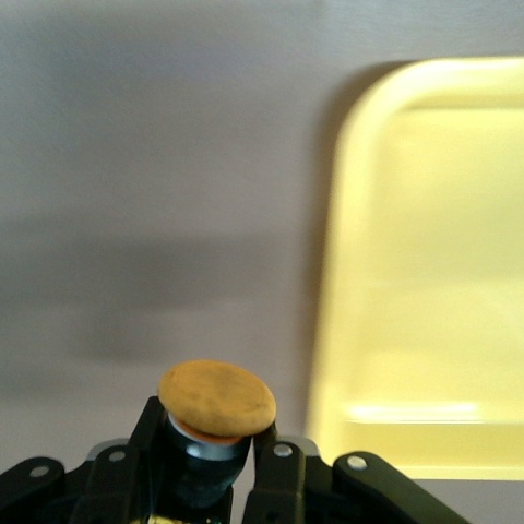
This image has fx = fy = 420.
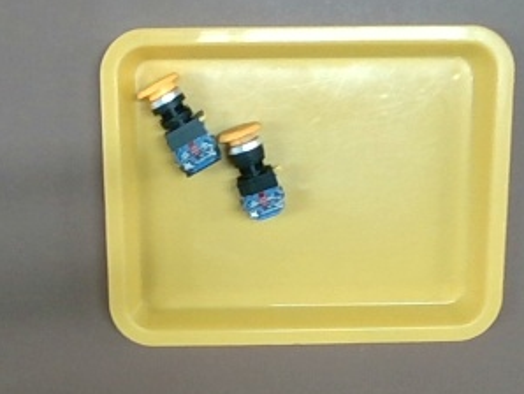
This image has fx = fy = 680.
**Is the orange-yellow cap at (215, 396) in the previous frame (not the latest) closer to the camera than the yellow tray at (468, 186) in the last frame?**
yes

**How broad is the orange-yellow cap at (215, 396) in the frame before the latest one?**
approximately 1.5 inches

